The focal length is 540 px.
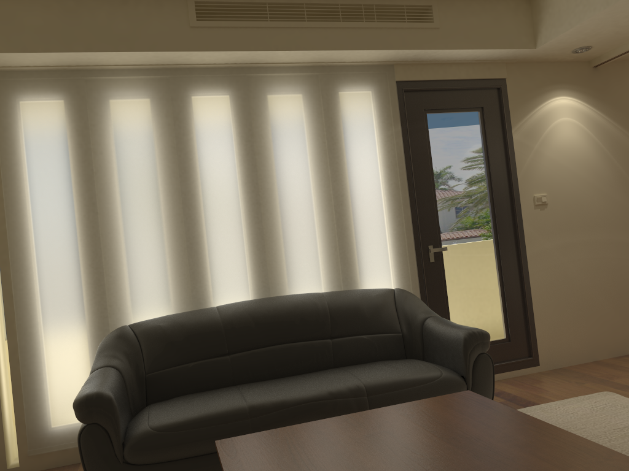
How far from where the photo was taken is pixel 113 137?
3.69 metres

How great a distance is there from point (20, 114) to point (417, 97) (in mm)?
2873

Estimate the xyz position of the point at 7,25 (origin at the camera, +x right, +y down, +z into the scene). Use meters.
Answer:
(-1.86, -1.27, 3.29)

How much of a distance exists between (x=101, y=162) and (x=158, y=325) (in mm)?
1178

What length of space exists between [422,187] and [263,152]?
1.30m

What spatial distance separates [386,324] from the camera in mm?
3696

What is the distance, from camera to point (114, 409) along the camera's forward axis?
2652 millimetres

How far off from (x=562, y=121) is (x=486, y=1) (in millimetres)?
1257

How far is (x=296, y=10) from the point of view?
12.8 ft

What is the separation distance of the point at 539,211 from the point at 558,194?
243 mm

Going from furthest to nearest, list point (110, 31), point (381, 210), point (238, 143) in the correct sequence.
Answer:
1. point (381, 210)
2. point (238, 143)
3. point (110, 31)

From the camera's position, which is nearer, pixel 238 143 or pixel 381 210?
pixel 238 143

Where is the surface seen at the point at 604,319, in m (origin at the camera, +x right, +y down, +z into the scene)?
(2.50, 0.73, 4.71)

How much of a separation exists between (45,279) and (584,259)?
4.23 meters

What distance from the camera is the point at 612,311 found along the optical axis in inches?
186

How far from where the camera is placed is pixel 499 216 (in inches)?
178

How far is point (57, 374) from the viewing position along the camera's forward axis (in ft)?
11.6

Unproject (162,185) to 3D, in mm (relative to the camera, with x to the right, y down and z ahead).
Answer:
(-1049, -345, 3759)

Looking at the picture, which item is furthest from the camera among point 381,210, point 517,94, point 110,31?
point 517,94

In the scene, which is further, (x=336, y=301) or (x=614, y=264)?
(x=614, y=264)

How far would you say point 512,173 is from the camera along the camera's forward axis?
4.54m

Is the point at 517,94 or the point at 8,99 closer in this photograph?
the point at 8,99

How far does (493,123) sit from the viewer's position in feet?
14.9
